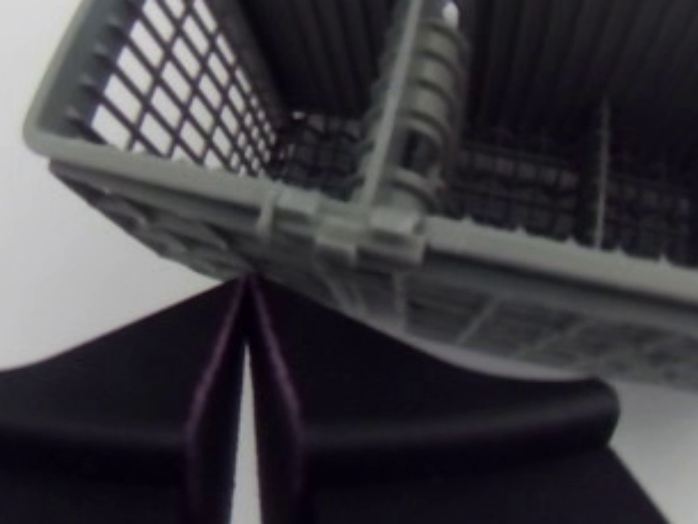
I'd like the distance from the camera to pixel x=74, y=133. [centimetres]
about 10.1 cm
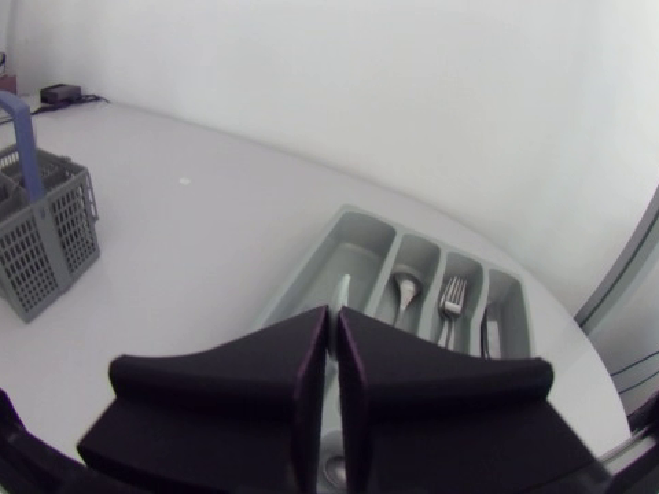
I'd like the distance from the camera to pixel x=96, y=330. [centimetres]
about 24.3 cm
